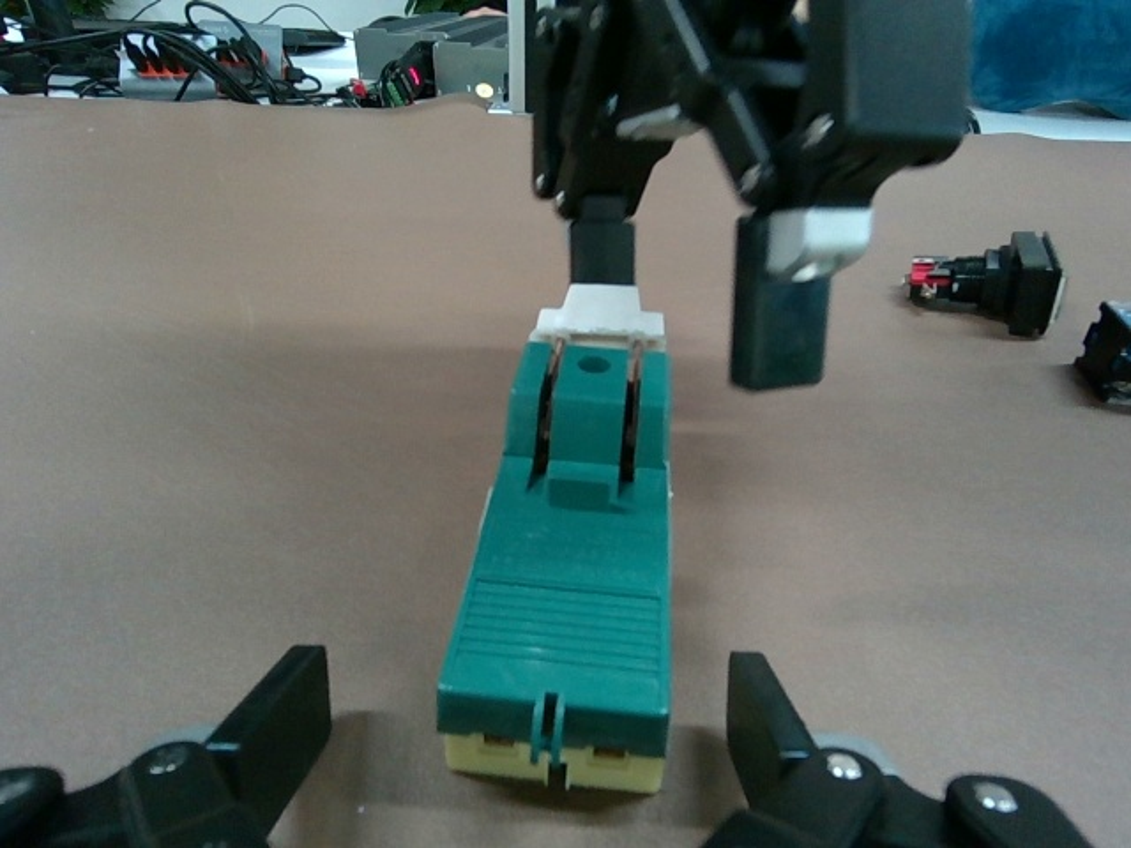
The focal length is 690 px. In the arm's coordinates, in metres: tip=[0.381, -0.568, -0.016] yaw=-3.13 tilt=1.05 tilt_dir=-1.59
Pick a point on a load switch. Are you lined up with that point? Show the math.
Load switch: at (569, 583)
Spot straight below the gripper: (528, 690)
Offset right in the image ≈ 0.009 m
Offset up in the image ≈ -0.002 m
Image right, in the arm's axes = (cos(yaw), sin(yaw)) = (cos(-3.13), sin(-3.13)) = (-1.000, -0.012)
Image up, in the arm's axes = (-sin(yaw), cos(yaw)) = (0.012, -1.000)
Move = offset right × image right + offset up × image up = 0.009 × (-1.000, -0.012) + (-0.002) × (0.012, -1.000) = (-0.009, 0.002) m
Target = tip + move = (0.381, -0.568) + (-0.009, 0.002) = (0.372, -0.566) m
Length of the move = √((-0.009)² + 0.002²) = 0.009 m
Lined up (within 0.02 m)? 0.009 < 0.02, so yes
